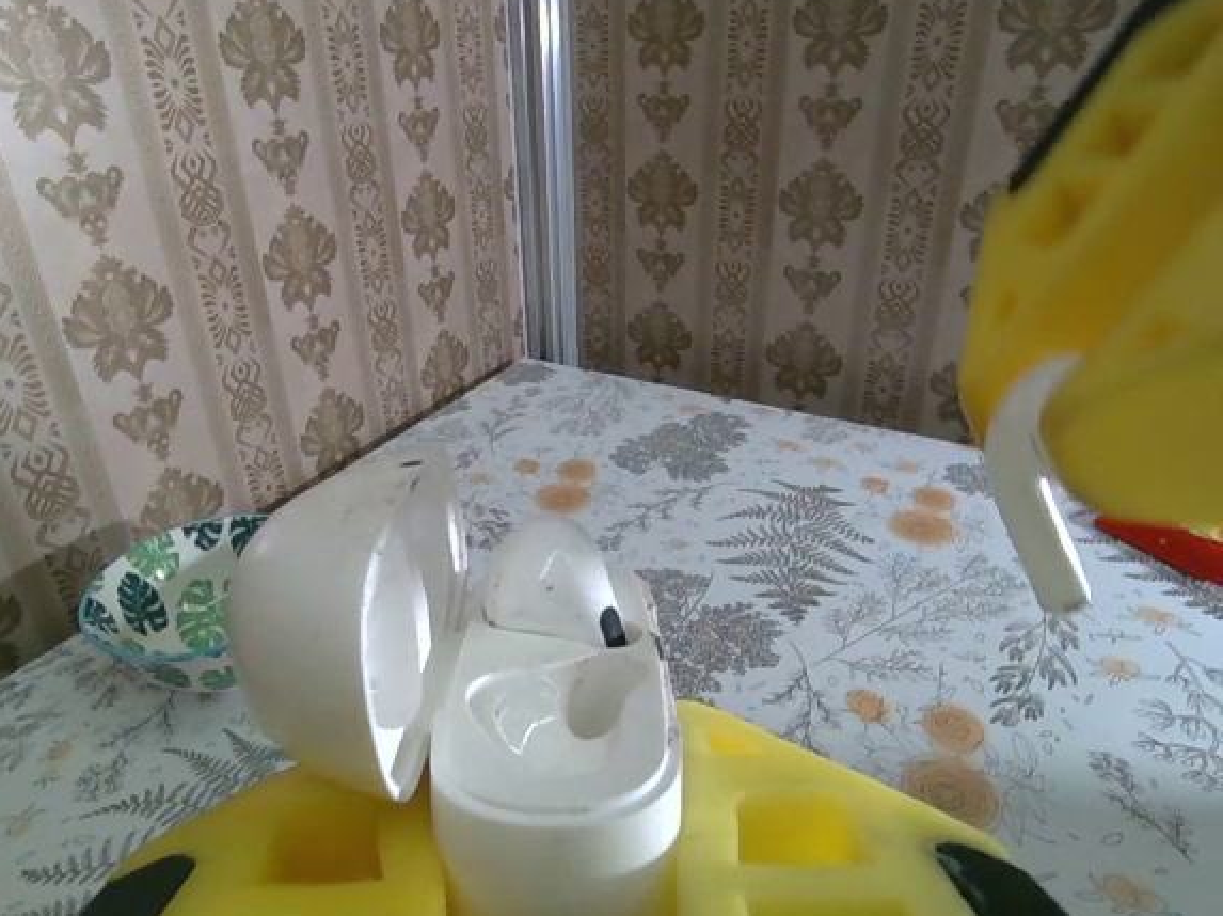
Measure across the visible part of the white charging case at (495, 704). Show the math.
Actual size: about 4.3 cm
Edge pixels: (308, 491), (660, 892)
Size in the image = sqrt((660 - 308)^2 + (892 - 491)^2) = 534 px
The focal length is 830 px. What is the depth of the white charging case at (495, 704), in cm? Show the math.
Distance from the camera = focal length * actual size / size in the image = 830 * 4.3 / 534 = 6.7 cm
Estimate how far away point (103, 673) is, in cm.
44.8
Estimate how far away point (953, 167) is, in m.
0.612
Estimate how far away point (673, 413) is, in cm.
70.5
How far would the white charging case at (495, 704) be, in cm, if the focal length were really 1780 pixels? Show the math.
Distance from the camera = focal length * actual size / size in the image = 1780 * 4.3 / 534 = 14.3 cm
